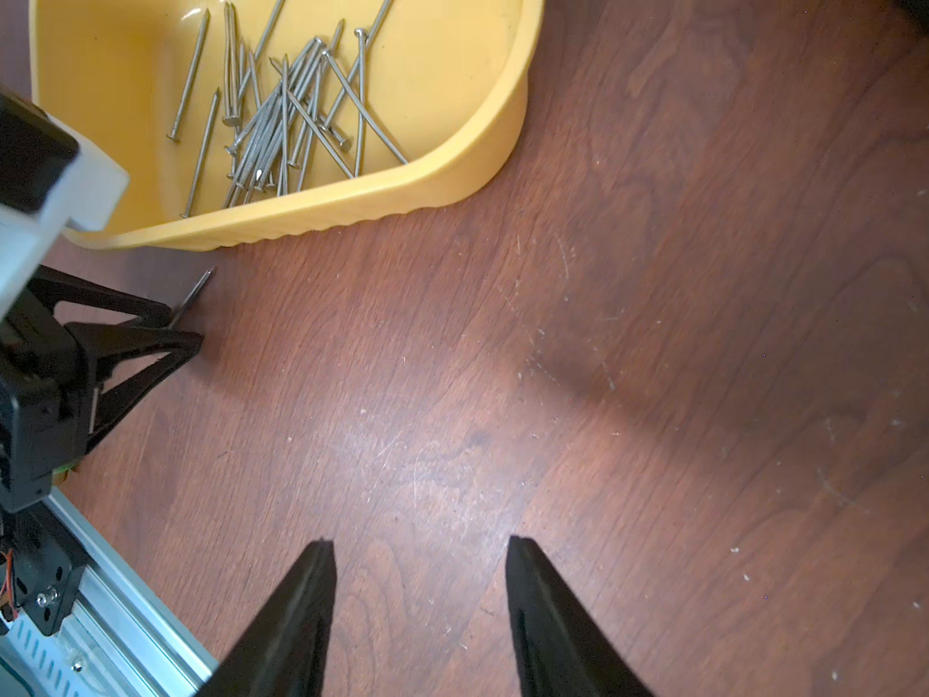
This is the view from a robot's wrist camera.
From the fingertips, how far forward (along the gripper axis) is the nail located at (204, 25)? Approximately 21.9 centimetres.
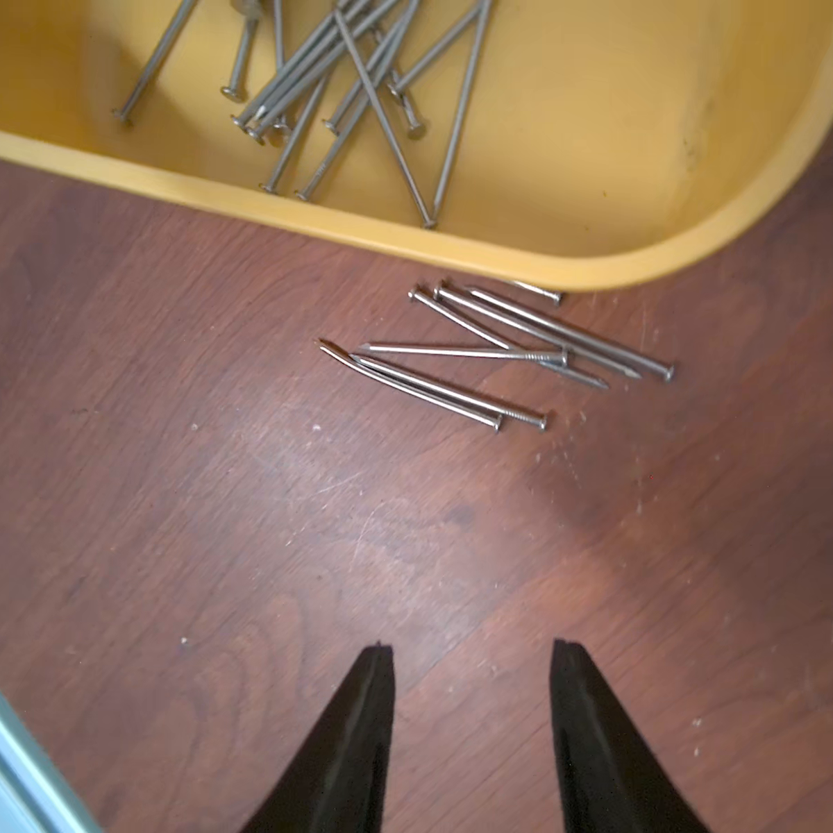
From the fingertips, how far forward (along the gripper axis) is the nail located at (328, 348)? Approximately 10.0 centimetres.
